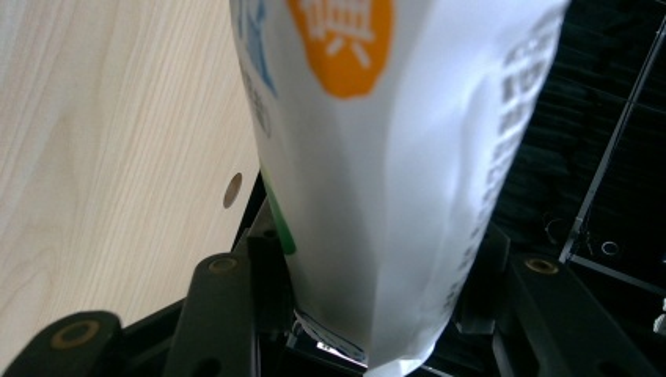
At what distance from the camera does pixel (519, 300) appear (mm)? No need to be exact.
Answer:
67 mm
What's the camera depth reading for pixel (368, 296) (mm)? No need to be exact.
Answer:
67 mm
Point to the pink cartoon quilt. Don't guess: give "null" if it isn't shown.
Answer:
null
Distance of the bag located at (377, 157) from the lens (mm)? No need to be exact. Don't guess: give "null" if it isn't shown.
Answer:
50 mm
